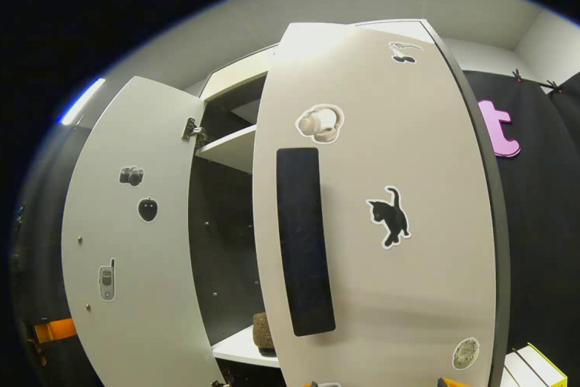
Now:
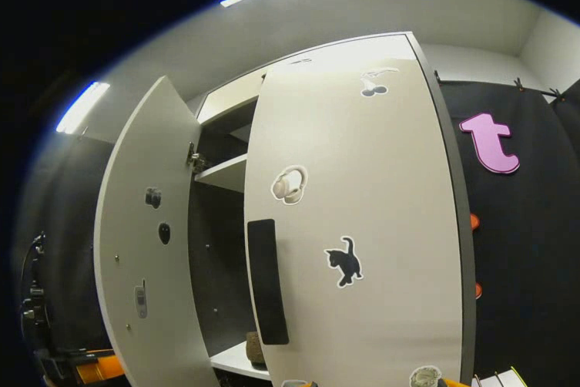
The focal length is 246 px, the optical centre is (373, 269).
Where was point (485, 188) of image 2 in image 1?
hidden
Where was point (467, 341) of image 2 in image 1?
[501, 315]
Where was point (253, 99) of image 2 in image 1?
[262, 75]
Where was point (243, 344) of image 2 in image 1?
[248, 329]
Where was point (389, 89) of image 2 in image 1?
[416, 60]
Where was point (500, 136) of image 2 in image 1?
[501, 122]
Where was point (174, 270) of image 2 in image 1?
[171, 247]
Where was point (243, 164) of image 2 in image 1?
[251, 133]
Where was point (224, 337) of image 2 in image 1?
[225, 324]
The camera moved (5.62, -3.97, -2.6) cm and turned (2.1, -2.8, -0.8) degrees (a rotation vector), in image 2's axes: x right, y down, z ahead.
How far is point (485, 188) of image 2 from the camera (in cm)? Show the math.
Match in image 1: hidden, so can't triangulate
Depth ≈ 76.0 cm
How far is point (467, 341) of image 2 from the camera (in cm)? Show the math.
Match in image 1: (501, 315)
Lens distortion: too large to triangulate
Depth ≈ 30.9 cm
